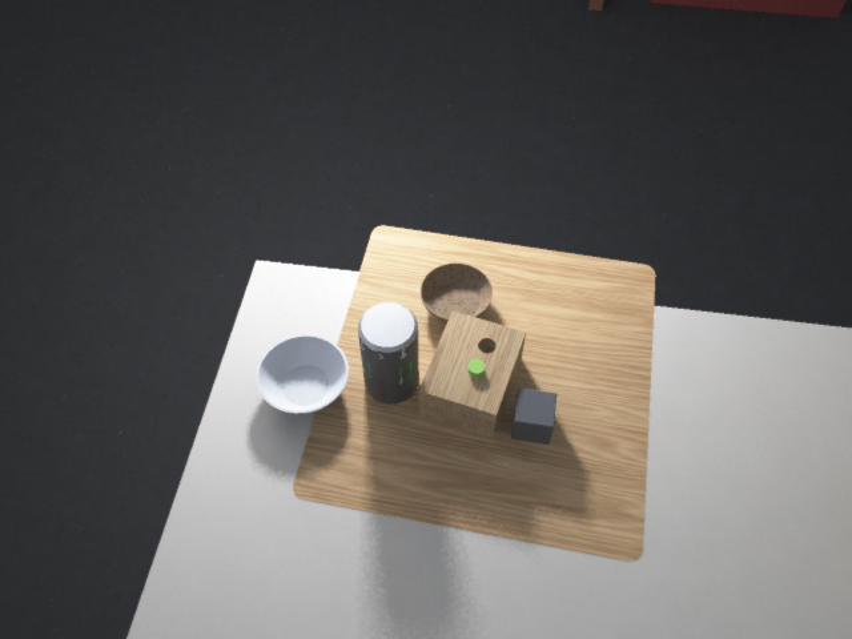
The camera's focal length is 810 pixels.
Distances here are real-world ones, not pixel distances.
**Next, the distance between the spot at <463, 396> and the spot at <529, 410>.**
Around 75 millimeters.

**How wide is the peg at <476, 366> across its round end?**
Around 19 millimeters.

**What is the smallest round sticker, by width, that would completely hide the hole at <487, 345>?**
Around 21 millimeters.

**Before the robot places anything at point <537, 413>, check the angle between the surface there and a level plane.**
Around 0°.

